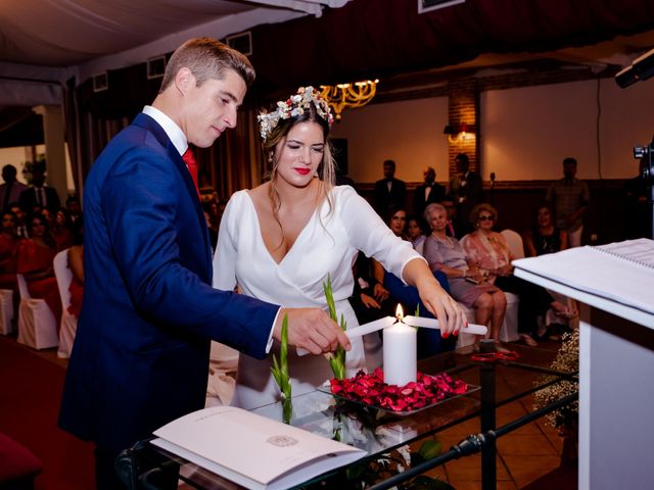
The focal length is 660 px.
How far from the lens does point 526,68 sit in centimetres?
1195

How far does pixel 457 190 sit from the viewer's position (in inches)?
440

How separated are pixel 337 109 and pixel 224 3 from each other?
6.13 ft

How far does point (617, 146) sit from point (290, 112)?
10.2 meters

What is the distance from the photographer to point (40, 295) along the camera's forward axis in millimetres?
7062

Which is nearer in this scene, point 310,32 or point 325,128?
point 325,128

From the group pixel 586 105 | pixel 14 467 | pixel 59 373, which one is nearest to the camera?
pixel 14 467

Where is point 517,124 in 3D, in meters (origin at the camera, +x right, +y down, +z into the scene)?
(3.62, -2.30, 12.53)

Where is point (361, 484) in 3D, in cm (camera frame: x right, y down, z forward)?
(7, 49, 135)

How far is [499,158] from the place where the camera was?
12.8m

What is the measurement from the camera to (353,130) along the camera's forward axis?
15852mm

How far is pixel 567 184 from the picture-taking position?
10.5 m

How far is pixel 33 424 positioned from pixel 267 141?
3068mm

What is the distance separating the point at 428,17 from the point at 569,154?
7.61 meters

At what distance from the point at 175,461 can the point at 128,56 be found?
9.68 meters

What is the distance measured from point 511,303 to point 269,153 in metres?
4.64

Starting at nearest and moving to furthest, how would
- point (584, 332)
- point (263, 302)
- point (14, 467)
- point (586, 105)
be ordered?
point (584, 332)
point (263, 302)
point (14, 467)
point (586, 105)

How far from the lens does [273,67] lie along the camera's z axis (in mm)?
6656

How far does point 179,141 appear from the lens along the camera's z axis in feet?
5.36

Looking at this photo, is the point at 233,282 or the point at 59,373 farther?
the point at 59,373

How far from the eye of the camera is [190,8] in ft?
24.2

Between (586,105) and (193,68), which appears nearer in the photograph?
(193,68)

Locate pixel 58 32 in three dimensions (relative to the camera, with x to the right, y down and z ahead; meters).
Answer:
(-3.45, -2.74, 8.50)
